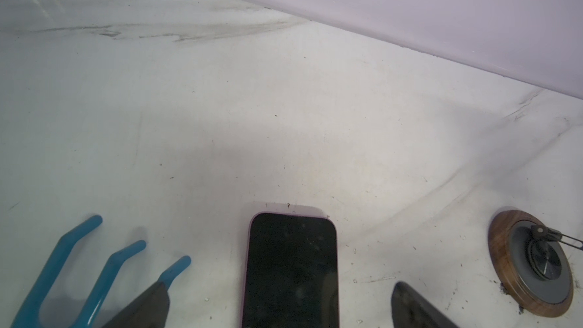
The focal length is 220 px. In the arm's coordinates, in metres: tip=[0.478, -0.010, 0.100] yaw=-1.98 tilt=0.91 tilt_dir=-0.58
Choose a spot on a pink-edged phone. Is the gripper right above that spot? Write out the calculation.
Pink-edged phone: at (289, 292)
Where the gripper would land: (261, 287)
Gap right in the picture ≈ 0.021 m
Gap up in the picture ≈ -0.003 m
Picture right, in the arm's axes = (cos(yaw), sin(yaw)) = (cos(-1.98), sin(-1.98)) = (-0.398, -0.917)
Picture up, in the arm's axes = (-sin(yaw), cos(yaw)) = (0.917, -0.398)
Move = gap right × picture right + gap up × picture up = 0.021 × (-0.398, -0.917) + (-0.003) × (0.917, -0.398) = (-0.011, -0.018) m
New position = tip + move = (0.478, -0.010) + (-0.011, -0.018) = (0.467, -0.028) m
Distance to move = √((-0.011)² + (-0.018)²) = 0.021 m
Lined up (within 0.02 m)? 0.021 ≥ 0.02, so no
